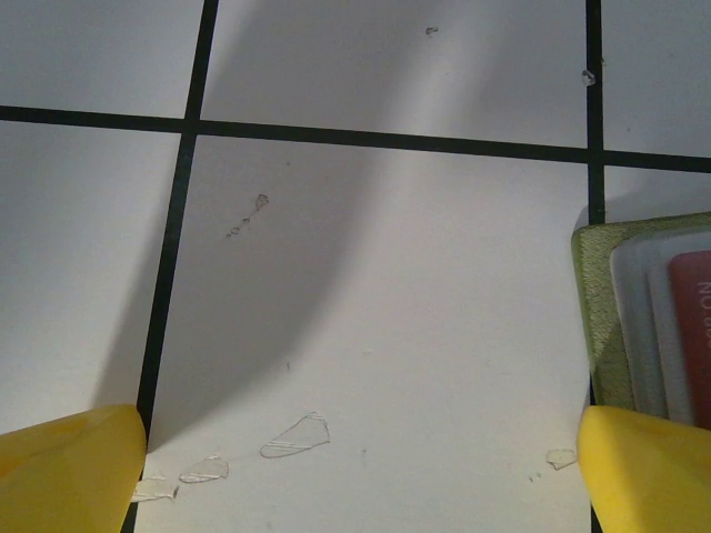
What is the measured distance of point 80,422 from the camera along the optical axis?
0.082 m

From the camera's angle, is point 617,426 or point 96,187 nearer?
point 617,426

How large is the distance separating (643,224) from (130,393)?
0.406ft

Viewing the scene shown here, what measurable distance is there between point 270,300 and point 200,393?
2.6 centimetres

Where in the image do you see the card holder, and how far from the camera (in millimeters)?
(606, 300), 98 millimeters

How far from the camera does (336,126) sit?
108mm

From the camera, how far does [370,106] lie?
0.109 m

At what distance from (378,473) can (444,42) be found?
10.5 centimetres

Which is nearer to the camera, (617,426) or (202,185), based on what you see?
(617,426)

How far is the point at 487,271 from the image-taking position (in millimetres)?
101

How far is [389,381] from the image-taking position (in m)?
0.097

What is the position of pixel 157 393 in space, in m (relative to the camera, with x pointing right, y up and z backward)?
(-0.044, -0.028, -0.097)

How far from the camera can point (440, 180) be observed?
105 millimetres

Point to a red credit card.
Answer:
(696, 332)

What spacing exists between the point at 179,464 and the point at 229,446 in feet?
0.037

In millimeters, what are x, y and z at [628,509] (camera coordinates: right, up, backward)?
(50, -43, -79)

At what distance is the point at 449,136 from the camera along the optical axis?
0.107 m

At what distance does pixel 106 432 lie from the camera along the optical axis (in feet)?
0.267
